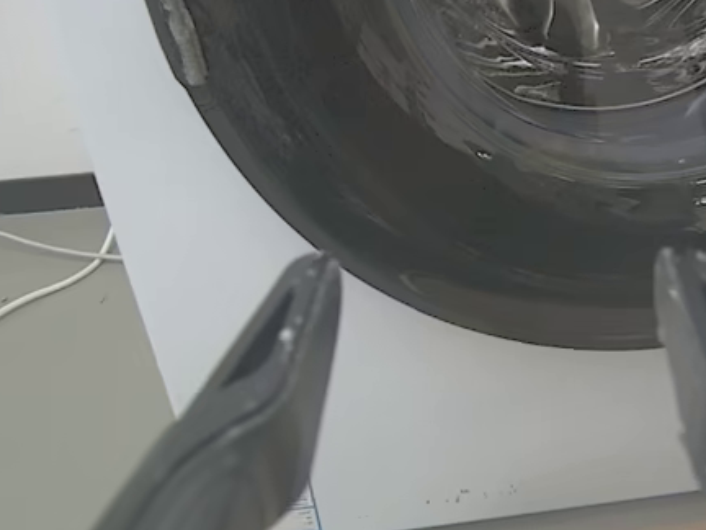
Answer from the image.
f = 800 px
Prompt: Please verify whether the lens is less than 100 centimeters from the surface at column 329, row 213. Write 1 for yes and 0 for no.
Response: 1

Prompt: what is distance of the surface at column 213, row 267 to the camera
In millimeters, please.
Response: 484 millimeters.

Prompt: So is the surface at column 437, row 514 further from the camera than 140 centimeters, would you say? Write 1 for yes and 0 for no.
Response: 0

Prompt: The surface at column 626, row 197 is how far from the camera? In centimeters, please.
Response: 44.3 centimeters.

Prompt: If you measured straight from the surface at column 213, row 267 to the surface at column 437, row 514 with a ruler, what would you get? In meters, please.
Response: 0.282 meters.

